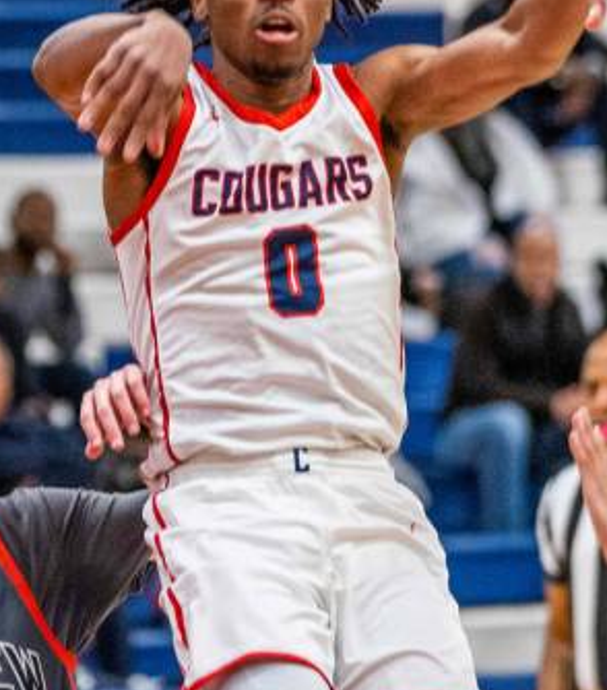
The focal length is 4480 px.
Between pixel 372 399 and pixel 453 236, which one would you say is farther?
pixel 453 236

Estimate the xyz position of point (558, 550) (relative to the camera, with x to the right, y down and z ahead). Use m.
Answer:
(0.64, 0.52, 11.36)

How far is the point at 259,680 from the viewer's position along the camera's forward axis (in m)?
7.11

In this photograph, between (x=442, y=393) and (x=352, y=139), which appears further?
(x=442, y=393)

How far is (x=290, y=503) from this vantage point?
24.3 ft

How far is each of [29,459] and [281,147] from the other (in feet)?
21.0

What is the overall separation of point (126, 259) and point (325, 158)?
1.26ft

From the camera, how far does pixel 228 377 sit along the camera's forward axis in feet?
24.6

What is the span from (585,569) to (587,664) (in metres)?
0.31

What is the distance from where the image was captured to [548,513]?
37.6 ft

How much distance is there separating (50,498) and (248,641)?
41.6 inches

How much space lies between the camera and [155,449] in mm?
7690

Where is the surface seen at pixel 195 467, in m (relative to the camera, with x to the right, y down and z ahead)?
(-0.18, 0.21, 7.59)

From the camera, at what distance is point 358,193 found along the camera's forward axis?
25.4 feet

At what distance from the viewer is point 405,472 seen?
1503 cm

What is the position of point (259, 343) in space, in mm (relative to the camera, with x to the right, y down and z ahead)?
(-74, -2, 7489)

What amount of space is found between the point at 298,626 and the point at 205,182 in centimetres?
85

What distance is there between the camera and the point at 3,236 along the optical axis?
730 inches

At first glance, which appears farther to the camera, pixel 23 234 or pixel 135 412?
pixel 23 234

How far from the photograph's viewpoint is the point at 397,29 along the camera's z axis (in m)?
21.3

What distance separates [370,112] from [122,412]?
761 mm
